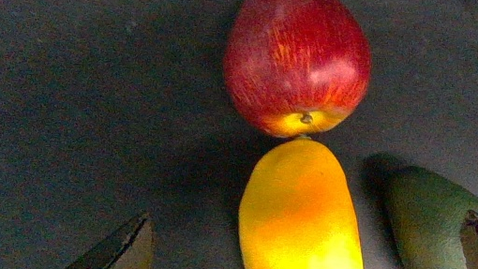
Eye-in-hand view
Checking alignment: is the red apple located at (296, 57) over 0.03 m off the gripper's pointing line?
No.
In camera-relative terms, what left/right, up/down and forward/back movement carries the yellow-orange mango located at (302, 255) to the position of the red apple located at (296, 57)?
Left by 0.002 m, up by 0.088 m and forward by 0.004 m.
